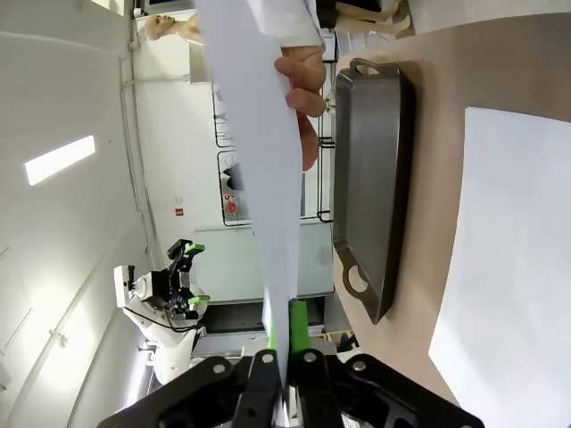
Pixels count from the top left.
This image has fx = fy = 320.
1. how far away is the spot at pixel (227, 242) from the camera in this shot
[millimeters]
That's 4747 mm.
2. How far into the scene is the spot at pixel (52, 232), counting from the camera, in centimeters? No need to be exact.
About 205 cm.
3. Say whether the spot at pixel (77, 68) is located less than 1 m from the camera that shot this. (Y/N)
N
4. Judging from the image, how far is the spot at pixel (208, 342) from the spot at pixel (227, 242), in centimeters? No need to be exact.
About 183 cm, straight-line.
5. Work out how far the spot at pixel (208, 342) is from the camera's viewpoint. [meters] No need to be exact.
The camera is 5.09 m from the spot at pixel (208, 342).
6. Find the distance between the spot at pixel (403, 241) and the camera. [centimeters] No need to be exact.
Depth: 43 cm.
